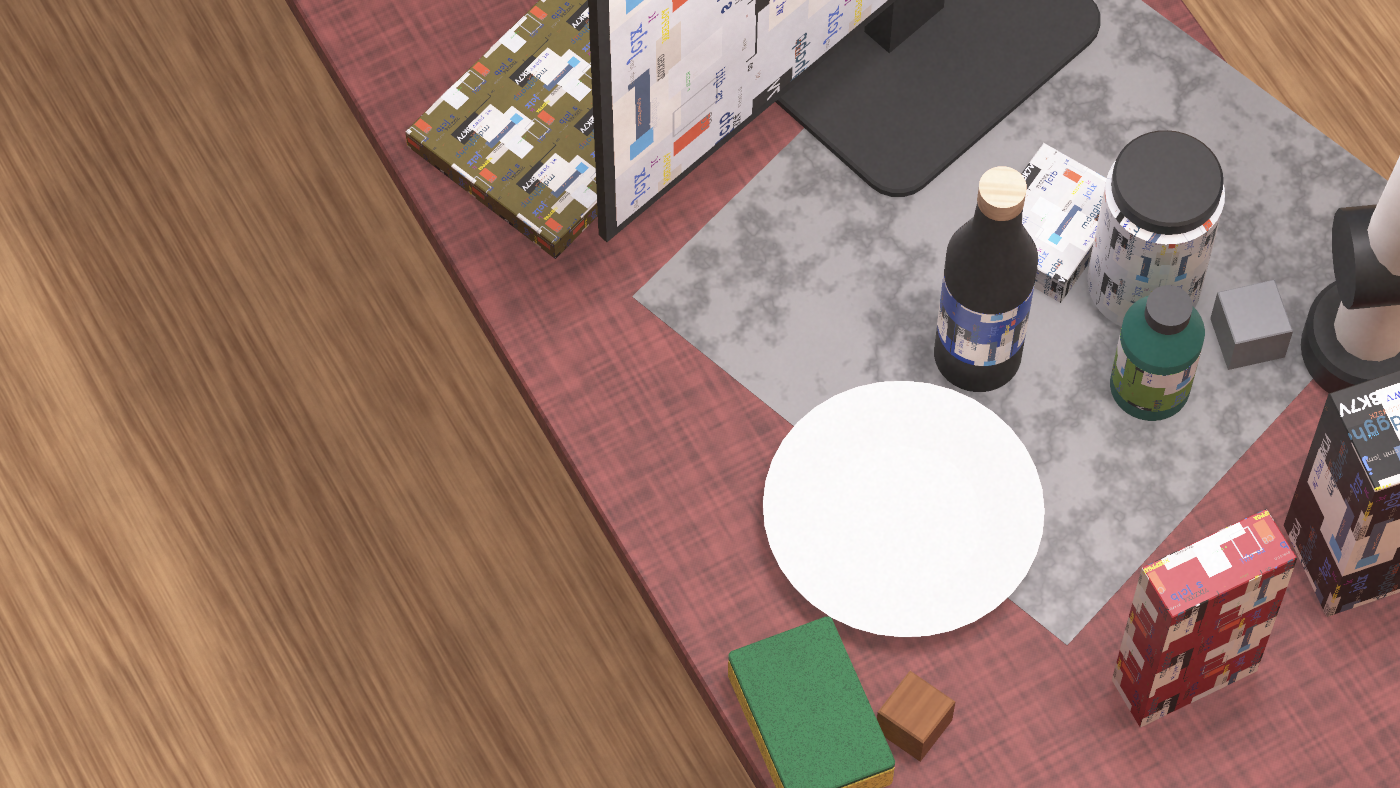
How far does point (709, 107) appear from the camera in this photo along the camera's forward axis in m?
2.486

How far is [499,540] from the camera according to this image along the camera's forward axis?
3.276 metres

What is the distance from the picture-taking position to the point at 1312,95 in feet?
11.398

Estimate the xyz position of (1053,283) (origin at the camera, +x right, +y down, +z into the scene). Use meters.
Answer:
(0.241, -0.075, 2.595)

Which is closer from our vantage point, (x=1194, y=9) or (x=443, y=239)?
(x=443, y=239)

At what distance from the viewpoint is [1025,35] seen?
2695 millimetres

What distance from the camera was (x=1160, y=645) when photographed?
2.356 m

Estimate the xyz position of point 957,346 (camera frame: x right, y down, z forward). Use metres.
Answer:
(0.171, -0.032, 2.534)

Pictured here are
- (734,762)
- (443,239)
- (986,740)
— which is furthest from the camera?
(734,762)

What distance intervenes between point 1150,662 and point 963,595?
0.527 feet

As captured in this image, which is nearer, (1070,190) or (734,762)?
(1070,190)

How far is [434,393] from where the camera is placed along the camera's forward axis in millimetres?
3338

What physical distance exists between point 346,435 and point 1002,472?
932 mm

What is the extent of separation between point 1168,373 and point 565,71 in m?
0.483

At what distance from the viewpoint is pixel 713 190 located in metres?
2.651

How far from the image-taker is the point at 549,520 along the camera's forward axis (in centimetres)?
328.5

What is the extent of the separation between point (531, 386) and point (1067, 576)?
15.14 inches
